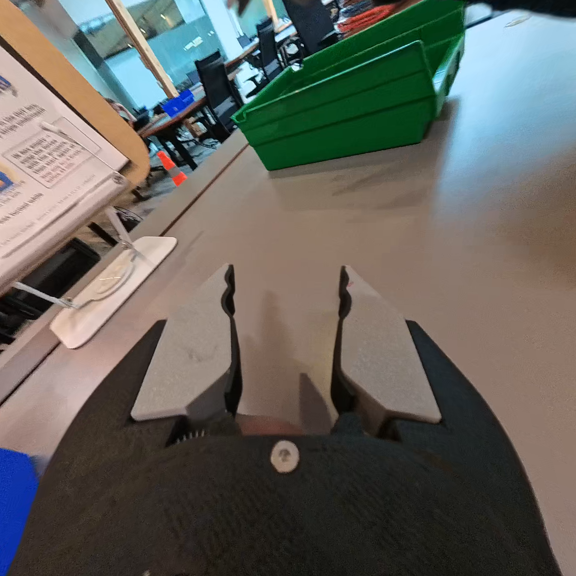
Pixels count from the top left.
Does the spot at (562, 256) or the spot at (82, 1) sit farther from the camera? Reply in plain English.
Between the spot at (82, 1) and the spot at (562, 256), the one that lies farther from the camera is the spot at (82, 1).

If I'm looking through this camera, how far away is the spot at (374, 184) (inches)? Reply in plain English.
In camera coordinates, the spot at (374, 184) has a depth of 11.6 inches.

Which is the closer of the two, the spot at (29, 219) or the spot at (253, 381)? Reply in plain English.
The nearer to the camera, of the spot at (29, 219) and the spot at (253, 381), is the spot at (253, 381).

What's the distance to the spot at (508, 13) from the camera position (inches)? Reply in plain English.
Judging by eye, the spot at (508, 13) is 17.8 inches from the camera.

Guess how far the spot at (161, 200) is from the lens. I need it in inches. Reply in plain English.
In this image, the depth of the spot at (161, 200) is roughly 142.3 inches.

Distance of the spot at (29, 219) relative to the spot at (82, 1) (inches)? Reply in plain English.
Going straight from the spot at (82, 1) to the spot at (29, 219) covers 297.2 inches.

